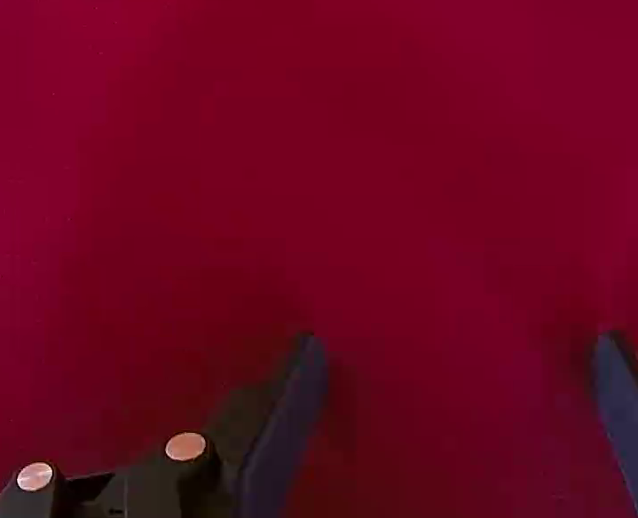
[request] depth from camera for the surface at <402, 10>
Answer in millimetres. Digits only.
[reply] 168
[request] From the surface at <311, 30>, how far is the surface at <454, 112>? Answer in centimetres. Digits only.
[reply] 6
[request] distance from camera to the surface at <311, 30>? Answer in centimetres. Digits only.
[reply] 17
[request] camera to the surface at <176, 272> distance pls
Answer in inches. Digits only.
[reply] 6
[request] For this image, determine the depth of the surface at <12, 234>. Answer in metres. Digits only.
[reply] 0.17
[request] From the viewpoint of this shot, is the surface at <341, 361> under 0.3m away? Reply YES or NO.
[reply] YES
